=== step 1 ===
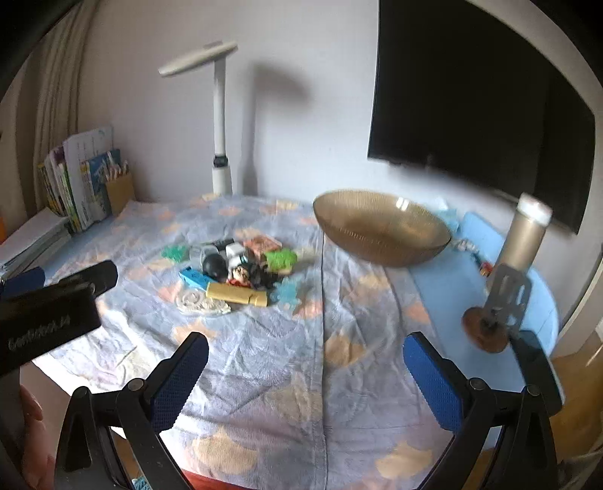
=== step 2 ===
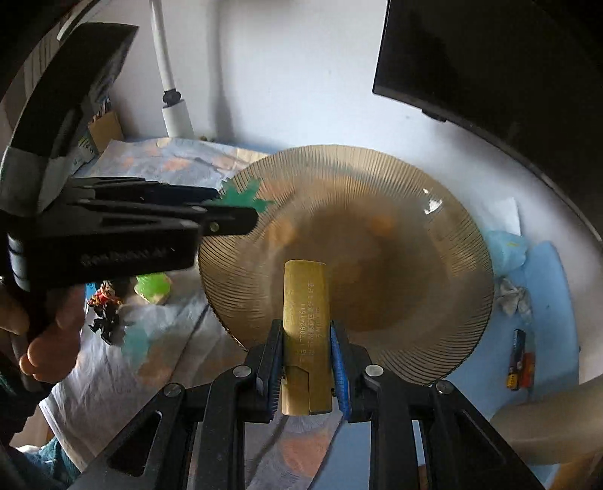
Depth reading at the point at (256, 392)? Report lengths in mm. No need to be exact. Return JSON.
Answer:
{"value_mm": 70}
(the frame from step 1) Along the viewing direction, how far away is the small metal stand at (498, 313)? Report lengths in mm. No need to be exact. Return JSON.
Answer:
{"value_mm": 223}
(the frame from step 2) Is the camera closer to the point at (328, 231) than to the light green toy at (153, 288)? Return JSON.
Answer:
{"value": false}
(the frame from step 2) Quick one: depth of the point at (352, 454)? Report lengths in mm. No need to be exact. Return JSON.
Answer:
{"value_mm": 146}
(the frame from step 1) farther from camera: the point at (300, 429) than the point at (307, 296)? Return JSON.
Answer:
{"value": false}
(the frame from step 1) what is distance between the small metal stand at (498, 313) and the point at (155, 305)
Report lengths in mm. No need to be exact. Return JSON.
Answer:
{"value_mm": 470}
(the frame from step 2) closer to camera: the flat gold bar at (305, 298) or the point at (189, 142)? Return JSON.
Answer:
{"value": "flat gold bar at (305, 298)"}
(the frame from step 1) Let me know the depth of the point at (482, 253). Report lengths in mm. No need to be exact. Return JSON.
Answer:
{"value_mm": 451}
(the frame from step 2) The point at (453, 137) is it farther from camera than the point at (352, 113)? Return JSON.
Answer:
{"value": false}
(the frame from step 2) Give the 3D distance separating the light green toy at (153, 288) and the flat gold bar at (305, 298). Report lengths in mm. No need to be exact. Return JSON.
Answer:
{"value_mm": 167}
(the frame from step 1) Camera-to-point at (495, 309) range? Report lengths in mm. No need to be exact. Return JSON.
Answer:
{"value_mm": 224}
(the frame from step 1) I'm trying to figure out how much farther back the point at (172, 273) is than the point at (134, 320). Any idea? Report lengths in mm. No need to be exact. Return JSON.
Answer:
{"value_mm": 92}
